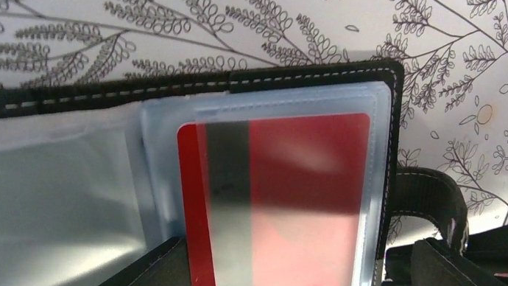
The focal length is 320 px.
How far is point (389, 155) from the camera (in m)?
0.110
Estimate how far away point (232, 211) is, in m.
0.090
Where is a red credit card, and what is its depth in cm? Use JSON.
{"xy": [276, 169], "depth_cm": 9.1}
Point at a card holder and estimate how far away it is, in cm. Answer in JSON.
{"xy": [48, 108], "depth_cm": 7.3}
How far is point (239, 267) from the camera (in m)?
0.097
